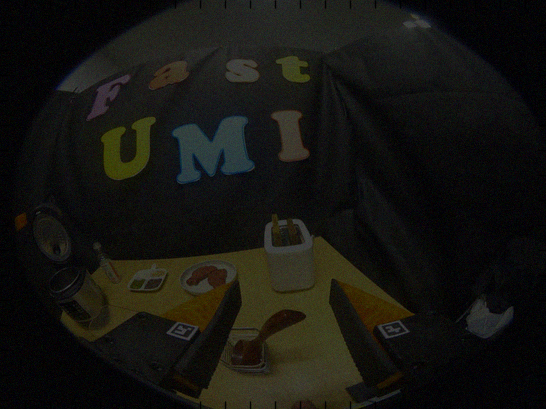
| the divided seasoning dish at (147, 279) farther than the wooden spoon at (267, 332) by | 0.346 metres |
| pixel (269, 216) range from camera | 0.934 metres |
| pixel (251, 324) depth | 0.345 metres |
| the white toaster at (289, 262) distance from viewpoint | 0.426 metres |
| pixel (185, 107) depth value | 0.734 metres |
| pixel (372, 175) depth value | 0.827 metres |
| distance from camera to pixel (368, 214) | 0.814 metres |
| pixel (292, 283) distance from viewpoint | 0.445 metres |
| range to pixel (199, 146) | 0.791 metres |
